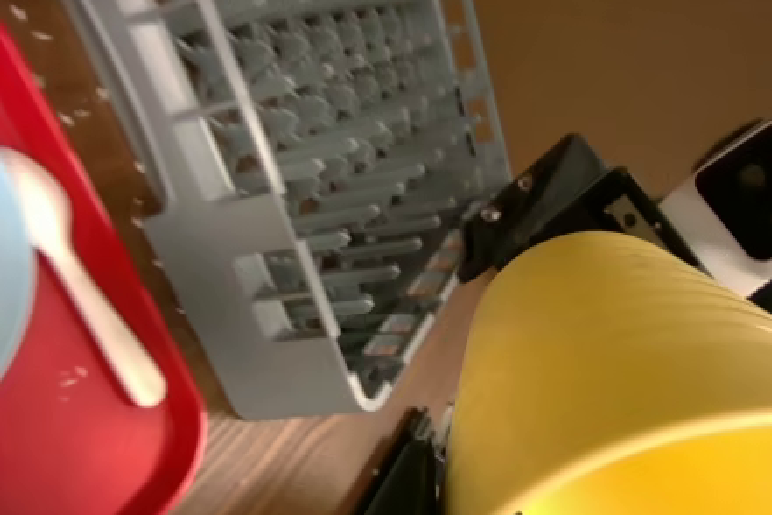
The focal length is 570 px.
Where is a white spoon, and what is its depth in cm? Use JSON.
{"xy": [46, 205], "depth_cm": 28.3}
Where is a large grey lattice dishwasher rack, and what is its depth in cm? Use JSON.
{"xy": [310, 123], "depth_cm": 49.1}
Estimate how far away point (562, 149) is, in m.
0.211
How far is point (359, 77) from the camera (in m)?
0.573
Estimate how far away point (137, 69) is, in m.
0.299
